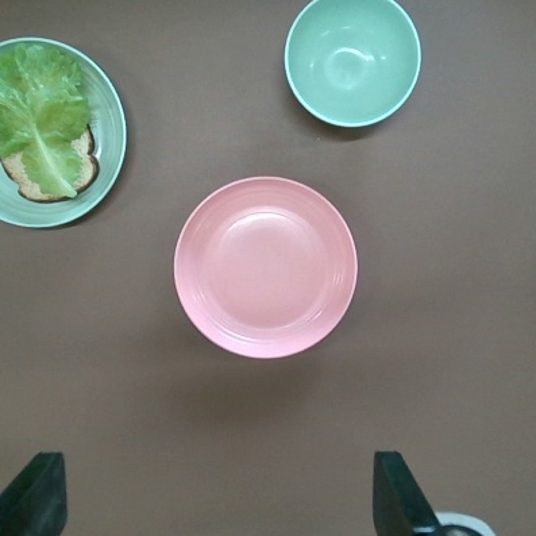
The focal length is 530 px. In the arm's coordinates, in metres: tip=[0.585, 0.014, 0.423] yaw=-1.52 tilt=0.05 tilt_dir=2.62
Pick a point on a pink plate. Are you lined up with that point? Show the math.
Pink plate: pixel (266, 268)
Going straight down, the gripper lands at: (255, 273)
Error right in the picture ≈ 0.012 m
Error up in the picture ≈ 0.006 m
Picture right, in the arm's axes = (cos(yaw), sin(yaw)) = (cos(-1.52), sin(-1.52)) = (0.051, -0.999)
Picture up, in the arm's axes = (-sin(yaw), cos(yaw)) = (0.999, 0.051)
Move = error right × picture right + error up × picture up = 0.012 × (0.051, -0.999) + 0.006 × (0.999, 0.051) = (0.007, -0.012) m
Goal = tip + move = (0.585, 0.014) + (0.007, -0.012) = (0.592, 0.002) m
Length of the move = √(0.007² + (-0.012)²) = 0.014 m
Lined up (within 0.02 m)? 0.014 < 0.02, so yes
